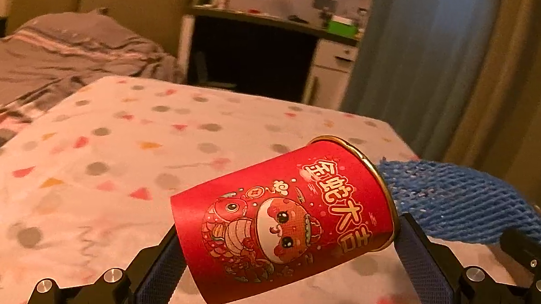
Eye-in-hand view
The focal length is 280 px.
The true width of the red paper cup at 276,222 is 5.2 cm.
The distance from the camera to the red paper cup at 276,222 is 9.8 cm.
